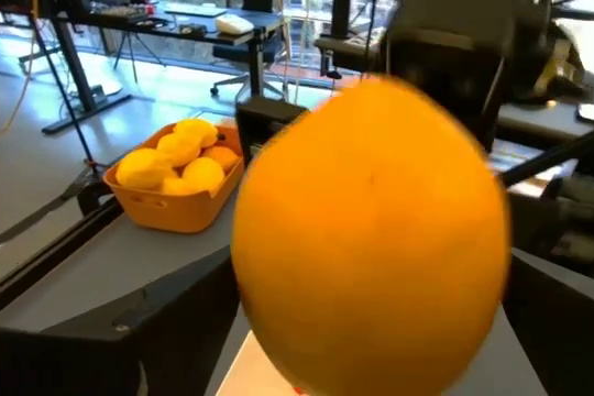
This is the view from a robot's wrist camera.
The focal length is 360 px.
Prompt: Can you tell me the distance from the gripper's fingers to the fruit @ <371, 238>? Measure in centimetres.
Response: About 4.2 cm from the fruit @ <371, 238>.

